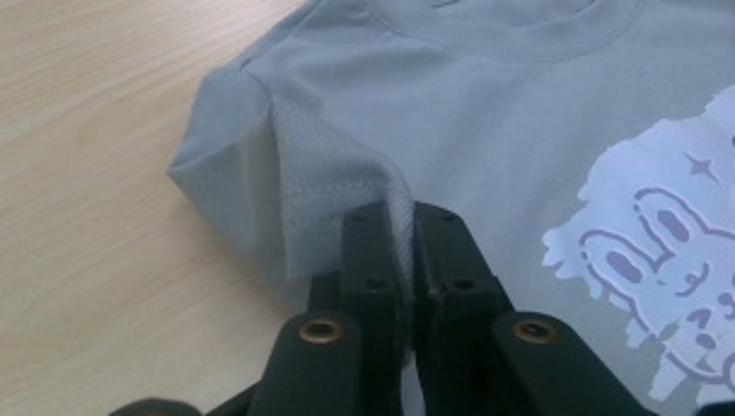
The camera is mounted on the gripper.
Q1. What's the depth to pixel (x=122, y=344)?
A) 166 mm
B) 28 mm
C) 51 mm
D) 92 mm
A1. A) 166 mm

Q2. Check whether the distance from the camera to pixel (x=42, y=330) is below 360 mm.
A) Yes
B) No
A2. A) Yes

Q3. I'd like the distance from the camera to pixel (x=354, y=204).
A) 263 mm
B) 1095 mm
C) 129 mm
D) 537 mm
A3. C) 129 mm

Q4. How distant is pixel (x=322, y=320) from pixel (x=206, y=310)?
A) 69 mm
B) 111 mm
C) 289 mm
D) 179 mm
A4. B) 111 mm

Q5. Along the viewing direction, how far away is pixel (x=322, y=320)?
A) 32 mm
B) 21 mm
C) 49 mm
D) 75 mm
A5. D) 75 mm

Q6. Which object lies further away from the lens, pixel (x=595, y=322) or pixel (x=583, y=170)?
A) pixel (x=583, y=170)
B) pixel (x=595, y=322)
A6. A) pixel (x=583, y=170)

